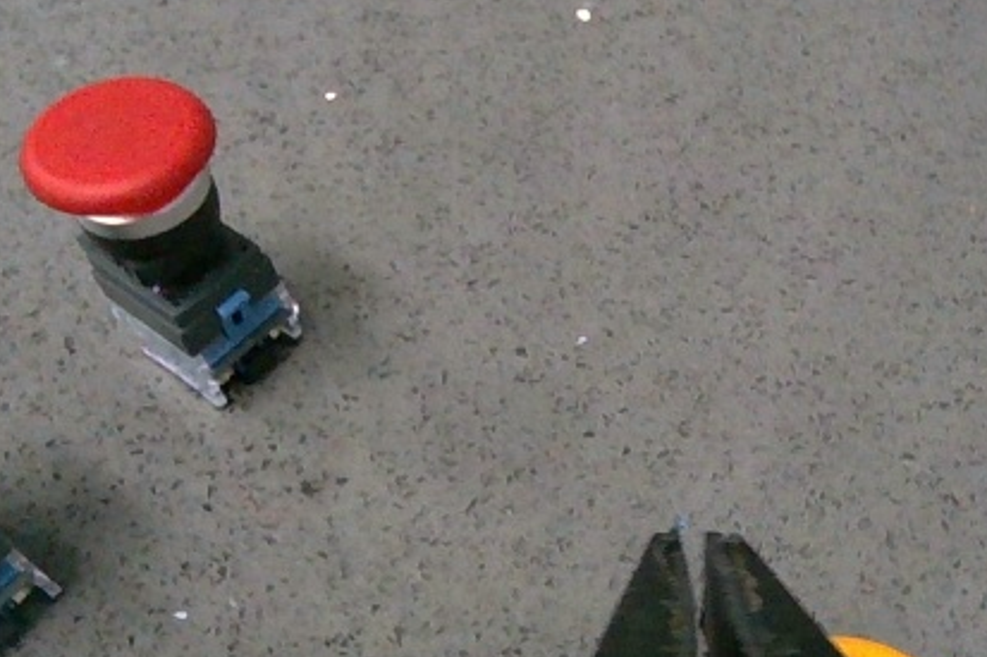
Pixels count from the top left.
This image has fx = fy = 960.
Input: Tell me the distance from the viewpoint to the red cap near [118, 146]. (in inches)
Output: The red cap near [118, 146] sits about 7.6 in away.
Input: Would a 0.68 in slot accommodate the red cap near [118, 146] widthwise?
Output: no
